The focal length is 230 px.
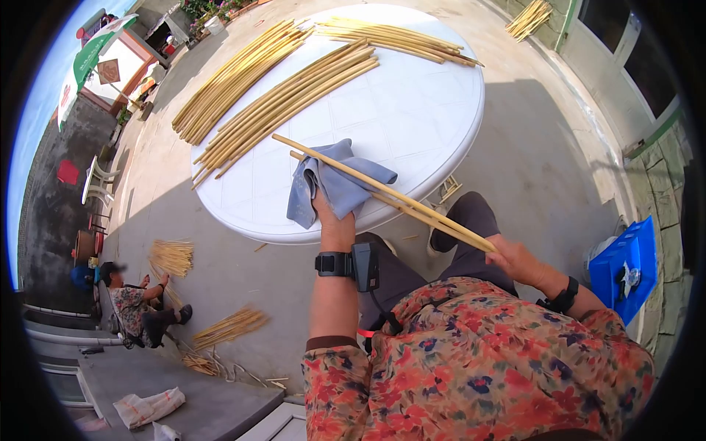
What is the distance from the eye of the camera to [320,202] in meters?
0.343

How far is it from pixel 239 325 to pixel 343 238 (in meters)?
1.259

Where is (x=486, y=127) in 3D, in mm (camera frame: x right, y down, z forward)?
(749, -513, 1043)

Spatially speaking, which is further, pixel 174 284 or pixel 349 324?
pixel 174 284

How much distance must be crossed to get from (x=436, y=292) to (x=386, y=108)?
38.6 cm

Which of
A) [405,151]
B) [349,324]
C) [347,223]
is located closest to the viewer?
[349,324]

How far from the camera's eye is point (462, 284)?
39.6 centimetres

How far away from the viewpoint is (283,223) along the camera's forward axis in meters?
0.428

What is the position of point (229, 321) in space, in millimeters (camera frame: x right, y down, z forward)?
(-808, 668, 1199)

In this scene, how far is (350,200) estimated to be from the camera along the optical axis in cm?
33.8

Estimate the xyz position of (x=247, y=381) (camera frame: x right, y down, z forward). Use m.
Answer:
(-0.714, 1.100, 1.110)

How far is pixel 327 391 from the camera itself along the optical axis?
205mm

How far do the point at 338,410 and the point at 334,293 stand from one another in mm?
168

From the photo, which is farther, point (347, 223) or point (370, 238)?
point (370, 238)

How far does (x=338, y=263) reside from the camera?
32.4 cm

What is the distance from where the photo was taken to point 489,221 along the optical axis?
557mm

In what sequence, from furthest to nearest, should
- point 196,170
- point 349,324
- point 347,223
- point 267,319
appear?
point 267,319
point 196,170
point 347,223
point 349,324

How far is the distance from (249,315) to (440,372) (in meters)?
1.289

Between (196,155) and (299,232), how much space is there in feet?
1.630

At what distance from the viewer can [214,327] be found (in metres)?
1.248

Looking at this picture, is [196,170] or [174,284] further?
[174,284]

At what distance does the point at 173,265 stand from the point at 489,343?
216.2 cm

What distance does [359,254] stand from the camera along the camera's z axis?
312 millimetres
